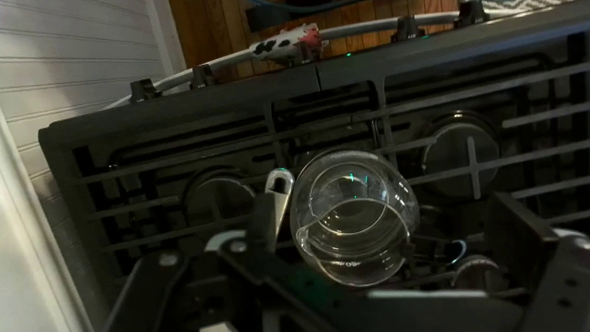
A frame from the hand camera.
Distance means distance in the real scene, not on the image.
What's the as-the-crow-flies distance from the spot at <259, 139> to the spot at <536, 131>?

Around 0.384 meters.

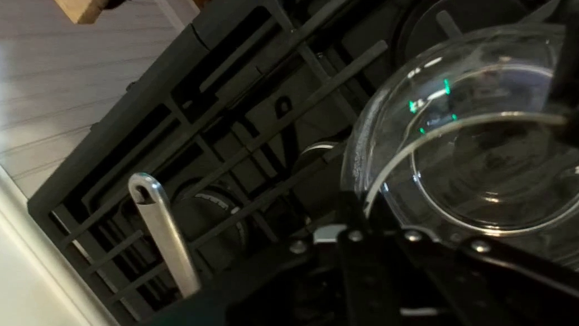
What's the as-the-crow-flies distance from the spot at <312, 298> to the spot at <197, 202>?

Around 0.397 meters.

